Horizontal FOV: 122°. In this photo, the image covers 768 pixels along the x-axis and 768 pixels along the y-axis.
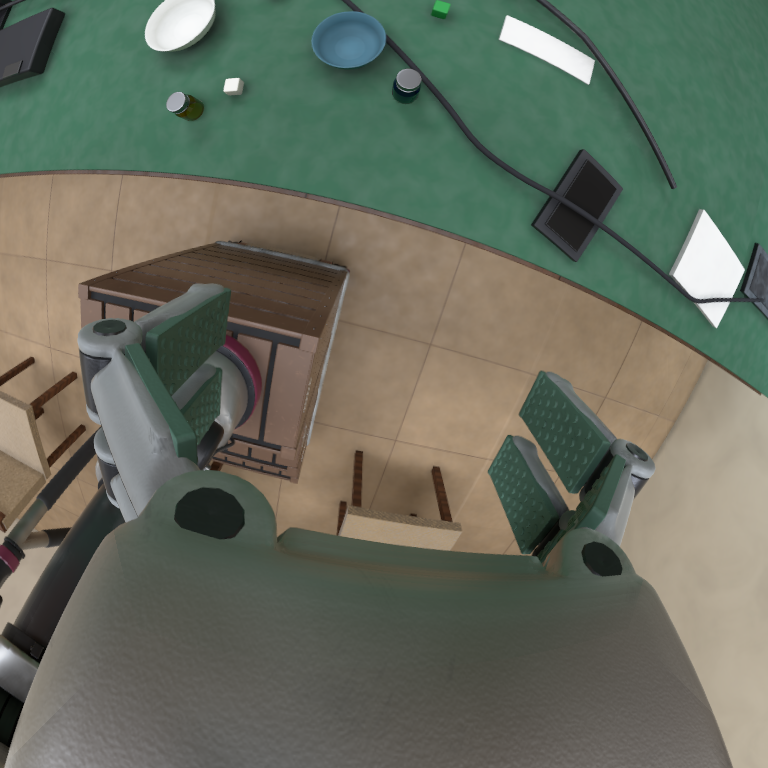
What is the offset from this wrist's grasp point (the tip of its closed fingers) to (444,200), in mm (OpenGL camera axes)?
(111, 330, -454)

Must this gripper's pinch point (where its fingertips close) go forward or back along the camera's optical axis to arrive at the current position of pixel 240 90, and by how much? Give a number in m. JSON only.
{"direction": "forward", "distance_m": 0.331}

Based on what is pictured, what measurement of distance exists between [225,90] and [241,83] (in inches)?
1.27

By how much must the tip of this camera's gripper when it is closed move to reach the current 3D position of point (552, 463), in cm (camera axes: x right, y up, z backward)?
(5.8, -2.3, 2.2)

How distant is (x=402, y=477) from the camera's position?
5.945ft

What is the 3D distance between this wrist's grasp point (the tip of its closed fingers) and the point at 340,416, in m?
1.528

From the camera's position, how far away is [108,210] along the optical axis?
3.764ft

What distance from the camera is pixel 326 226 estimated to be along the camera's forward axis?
126.7cm

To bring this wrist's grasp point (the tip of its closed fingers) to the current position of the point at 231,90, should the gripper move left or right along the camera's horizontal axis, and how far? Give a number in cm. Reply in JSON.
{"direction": "left", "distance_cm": 26.5}

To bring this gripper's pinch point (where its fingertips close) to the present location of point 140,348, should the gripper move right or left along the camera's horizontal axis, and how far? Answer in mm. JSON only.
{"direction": "left", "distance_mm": 47}

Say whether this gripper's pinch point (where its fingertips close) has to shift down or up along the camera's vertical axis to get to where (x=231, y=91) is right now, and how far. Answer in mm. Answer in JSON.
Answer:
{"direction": "up", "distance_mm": 517}

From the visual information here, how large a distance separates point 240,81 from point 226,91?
0.031 meters

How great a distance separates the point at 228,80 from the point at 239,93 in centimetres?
3.5

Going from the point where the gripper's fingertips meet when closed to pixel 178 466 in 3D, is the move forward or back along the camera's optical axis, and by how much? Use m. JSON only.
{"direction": "back", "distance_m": 0.083}

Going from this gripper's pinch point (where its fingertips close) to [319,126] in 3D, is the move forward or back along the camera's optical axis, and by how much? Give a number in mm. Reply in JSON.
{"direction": "forward", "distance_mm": 386}

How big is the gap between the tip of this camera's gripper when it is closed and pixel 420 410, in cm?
152.0

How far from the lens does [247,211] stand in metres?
1.221

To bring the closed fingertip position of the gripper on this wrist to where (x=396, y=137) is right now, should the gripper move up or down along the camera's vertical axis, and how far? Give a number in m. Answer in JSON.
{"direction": "up", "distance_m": 0.432}

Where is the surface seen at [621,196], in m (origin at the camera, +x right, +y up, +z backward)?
(0.491, 0.388, -0.565)

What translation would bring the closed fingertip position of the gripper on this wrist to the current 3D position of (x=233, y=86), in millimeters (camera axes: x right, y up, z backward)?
(-261, 524, -314)
